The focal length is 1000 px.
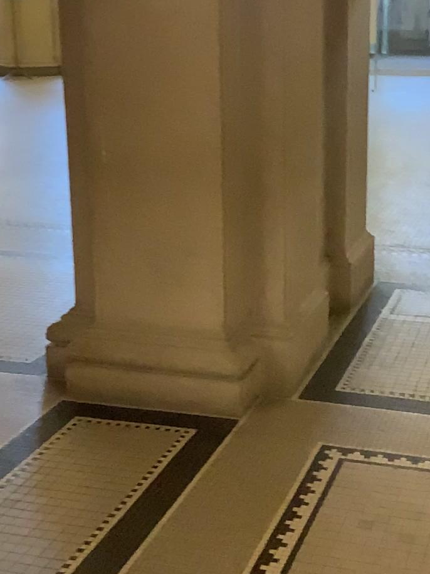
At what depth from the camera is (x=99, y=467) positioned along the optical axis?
3371mm

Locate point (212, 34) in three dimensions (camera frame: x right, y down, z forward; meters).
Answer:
(-0.01, -0.90, 3.53)

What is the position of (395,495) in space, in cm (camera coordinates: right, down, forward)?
(56, 65, 312)

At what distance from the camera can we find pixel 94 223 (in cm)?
381

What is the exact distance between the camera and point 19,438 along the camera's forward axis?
358cm

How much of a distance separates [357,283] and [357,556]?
6.40 ft

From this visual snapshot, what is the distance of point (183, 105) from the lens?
358 centimetres

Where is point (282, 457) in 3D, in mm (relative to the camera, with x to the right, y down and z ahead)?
(228, 572, 3386)

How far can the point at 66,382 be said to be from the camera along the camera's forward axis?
3855 mm

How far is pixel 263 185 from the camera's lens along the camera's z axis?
3882 mm

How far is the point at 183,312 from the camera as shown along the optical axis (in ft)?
12.5

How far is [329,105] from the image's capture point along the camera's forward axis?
3.98 meters

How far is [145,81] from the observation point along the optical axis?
358 cm
